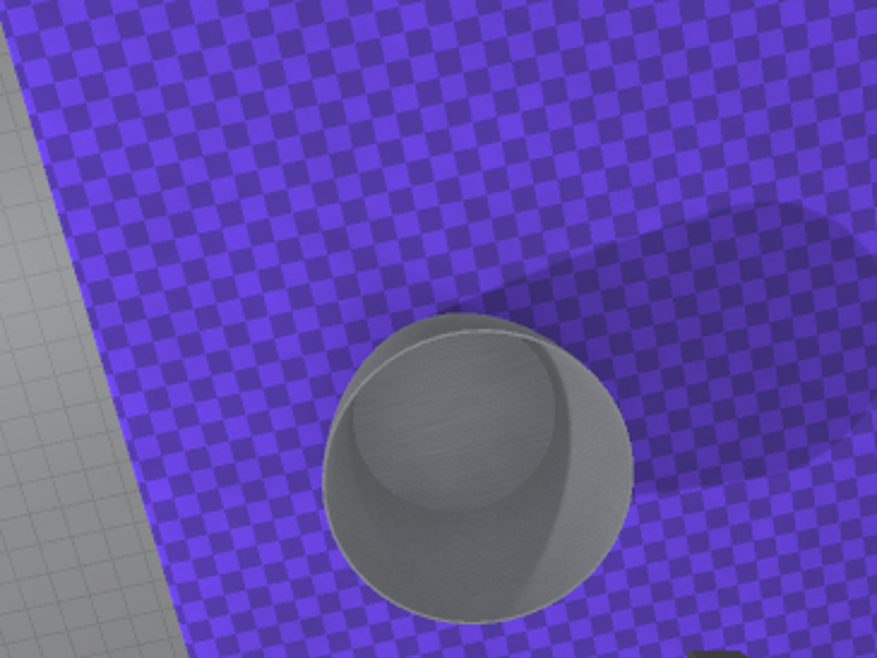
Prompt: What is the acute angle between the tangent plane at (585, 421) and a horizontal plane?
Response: 82 degrees

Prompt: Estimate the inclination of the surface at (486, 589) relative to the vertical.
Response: 4 degrees

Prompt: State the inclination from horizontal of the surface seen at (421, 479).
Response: 0 degrees

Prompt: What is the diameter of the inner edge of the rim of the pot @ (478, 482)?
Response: 12.9 cm

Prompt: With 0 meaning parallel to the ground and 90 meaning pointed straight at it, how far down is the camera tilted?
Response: 77 degrees

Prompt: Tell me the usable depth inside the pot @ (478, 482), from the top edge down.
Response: 9.3 cm

